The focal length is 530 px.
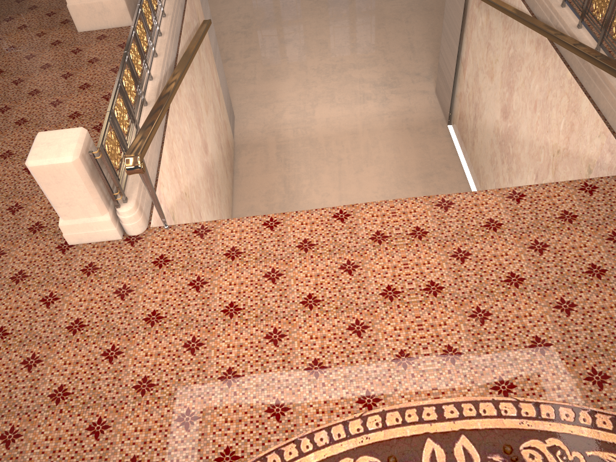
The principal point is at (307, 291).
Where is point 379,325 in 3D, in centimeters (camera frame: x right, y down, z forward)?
(49, 23, 359)

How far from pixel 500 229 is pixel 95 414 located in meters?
3.14

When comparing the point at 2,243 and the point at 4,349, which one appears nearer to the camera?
the point at 4,349

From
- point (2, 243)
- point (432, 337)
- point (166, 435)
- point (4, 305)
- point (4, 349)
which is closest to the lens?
point (166, 435)

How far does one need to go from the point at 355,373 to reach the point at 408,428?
0.48 m

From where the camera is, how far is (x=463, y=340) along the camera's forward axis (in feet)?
11.4

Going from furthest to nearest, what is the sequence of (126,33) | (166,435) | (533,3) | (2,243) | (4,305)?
(126,33)
(533,3)
(2,243)
(4,305)
(166,435)

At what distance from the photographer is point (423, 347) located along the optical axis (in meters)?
3.46

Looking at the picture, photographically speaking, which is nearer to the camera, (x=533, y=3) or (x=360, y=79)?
(x=533, y=3)

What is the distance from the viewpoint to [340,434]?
3.16 meters

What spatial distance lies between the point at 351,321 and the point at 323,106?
302 inches

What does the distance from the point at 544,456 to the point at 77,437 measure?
9.14 feet

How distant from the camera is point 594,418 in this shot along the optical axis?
3084 mm

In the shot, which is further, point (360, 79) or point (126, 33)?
point (360, 79)

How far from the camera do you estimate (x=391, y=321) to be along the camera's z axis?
3.61 m

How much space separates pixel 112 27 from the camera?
260 inches

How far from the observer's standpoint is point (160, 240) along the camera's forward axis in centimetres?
427

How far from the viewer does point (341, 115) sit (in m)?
10.1

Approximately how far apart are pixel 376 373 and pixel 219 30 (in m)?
11.6

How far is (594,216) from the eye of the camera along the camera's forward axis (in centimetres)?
401

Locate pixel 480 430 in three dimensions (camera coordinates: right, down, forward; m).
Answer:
(1.01, 0.81, 3.10)

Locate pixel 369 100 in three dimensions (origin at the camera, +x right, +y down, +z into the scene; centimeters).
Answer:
(120, -372, 1028)

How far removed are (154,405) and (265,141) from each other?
23.9ft
